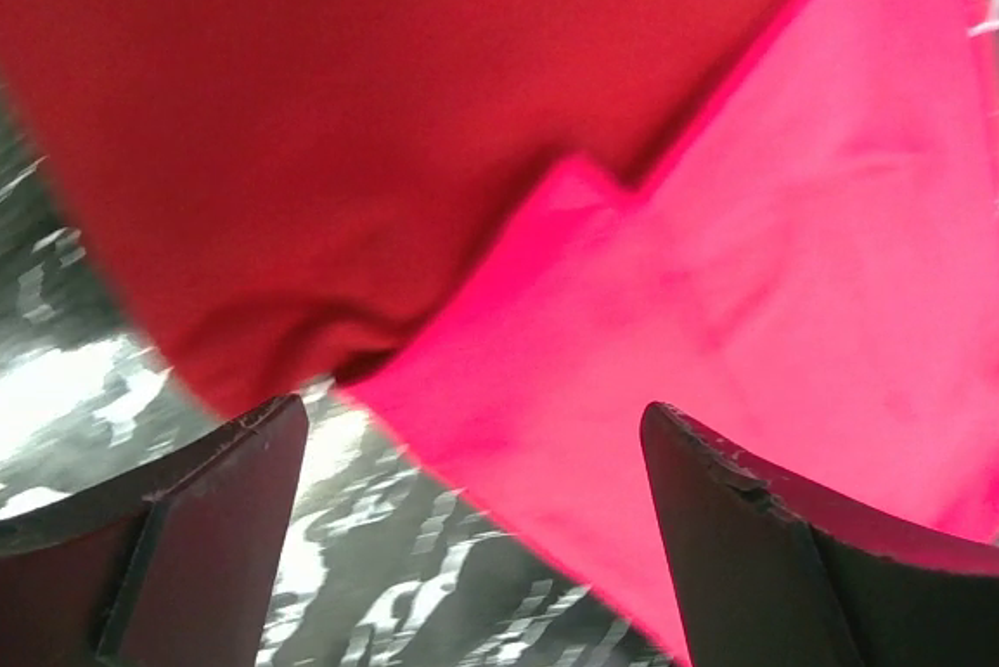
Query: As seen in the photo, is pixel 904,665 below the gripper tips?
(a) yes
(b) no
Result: a
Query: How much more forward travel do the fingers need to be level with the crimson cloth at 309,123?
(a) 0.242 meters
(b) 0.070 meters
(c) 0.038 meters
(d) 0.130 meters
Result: b
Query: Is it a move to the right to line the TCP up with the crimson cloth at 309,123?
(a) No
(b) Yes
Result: a
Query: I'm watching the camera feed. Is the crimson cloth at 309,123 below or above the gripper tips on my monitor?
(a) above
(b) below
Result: a
